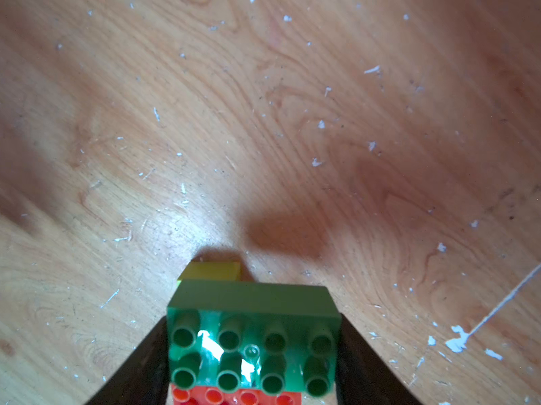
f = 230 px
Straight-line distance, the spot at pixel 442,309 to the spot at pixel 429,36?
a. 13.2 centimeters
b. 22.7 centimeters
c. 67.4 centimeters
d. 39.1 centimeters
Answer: a
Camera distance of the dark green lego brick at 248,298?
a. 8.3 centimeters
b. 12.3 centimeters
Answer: a
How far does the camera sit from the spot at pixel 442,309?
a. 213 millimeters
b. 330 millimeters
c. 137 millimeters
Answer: c
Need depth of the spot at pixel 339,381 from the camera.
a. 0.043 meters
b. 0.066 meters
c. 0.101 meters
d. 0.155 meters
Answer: b
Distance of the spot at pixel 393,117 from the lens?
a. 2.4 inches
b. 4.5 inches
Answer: b
